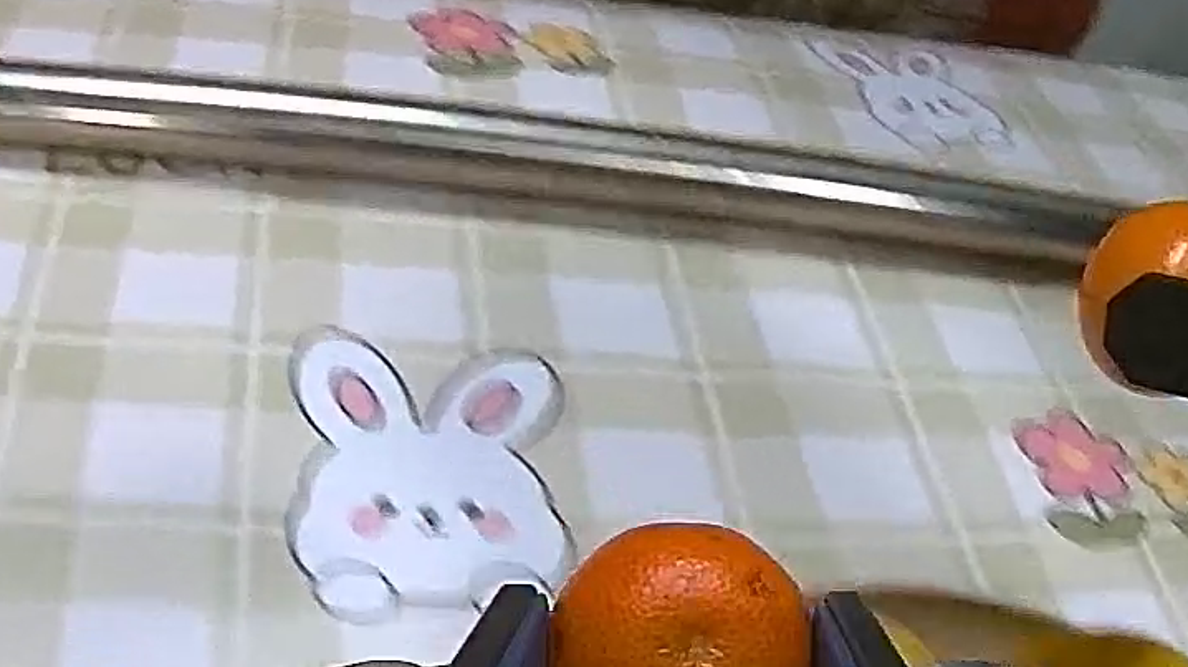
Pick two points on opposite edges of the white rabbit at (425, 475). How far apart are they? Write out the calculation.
True size ≈ 6.1 cm
Edge pixels: (303, 475), (538, 475)
Size in the image = 538 − 303 = 235 px
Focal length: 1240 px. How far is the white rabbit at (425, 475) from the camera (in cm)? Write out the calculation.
Distance from the camera = focal length × true size ÷ size in the image = 1240 × 6.1 ÷ 235 = 32.2 cm
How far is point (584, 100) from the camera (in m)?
0.462
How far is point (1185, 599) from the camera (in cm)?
34.5
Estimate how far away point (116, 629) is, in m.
0.250
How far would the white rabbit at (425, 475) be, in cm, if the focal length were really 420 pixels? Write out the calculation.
Distance from the camera = focal length × true size ÷ size in the image = 420 × 6.1 ÷ 235 = 10.9 cm
